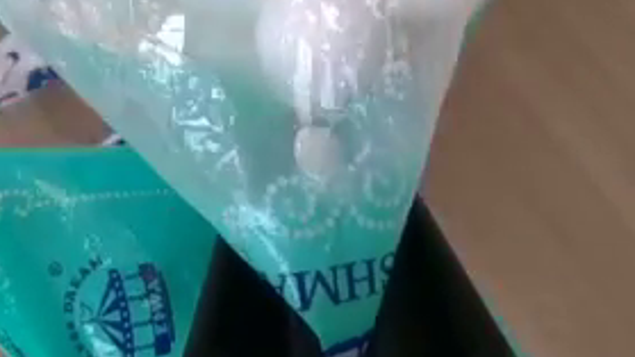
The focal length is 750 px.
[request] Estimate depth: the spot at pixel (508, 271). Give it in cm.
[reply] 43.8 cm
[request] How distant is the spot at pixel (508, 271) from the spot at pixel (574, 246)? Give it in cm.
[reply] 5.0 cm
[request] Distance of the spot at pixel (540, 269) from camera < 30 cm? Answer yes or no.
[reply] no
